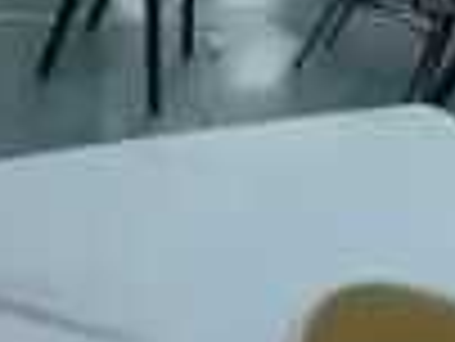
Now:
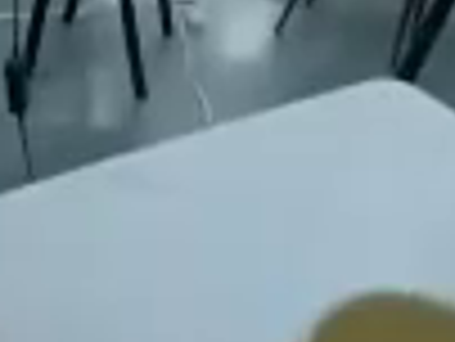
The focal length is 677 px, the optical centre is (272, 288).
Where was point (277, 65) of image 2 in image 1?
[292, 97]
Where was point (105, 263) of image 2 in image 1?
[147, 233]
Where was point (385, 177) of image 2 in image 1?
[424, 194]
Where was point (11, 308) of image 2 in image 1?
[47, 262]
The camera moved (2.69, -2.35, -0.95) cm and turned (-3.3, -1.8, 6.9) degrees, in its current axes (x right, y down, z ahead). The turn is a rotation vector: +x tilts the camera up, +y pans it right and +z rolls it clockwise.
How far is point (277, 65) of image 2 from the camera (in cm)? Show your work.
Same point in image 1: (292, 97)
Lens distortion: too large to triangulate
Estimated depth ≈ 220.0 cm
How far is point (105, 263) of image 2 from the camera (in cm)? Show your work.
Same point in image 1: (147, 233)
Lens distortion: small
Without the rotation = (147, 233) rotated by (3.3, 1.8, -6.9) degrees = (160, 208)
Disparity in x = 160 - 105 = 55 px
Pixels from centre = 160 - 272 = -112 px
Depth = (focal length * move right - pixels from centre * move ahead) / disparity = (677 * 2.69 - (-112) * (-0.95)) / 55 = (1821.13 - 106.4) / 55 = 1714.73 / 55 = 31.2 cm
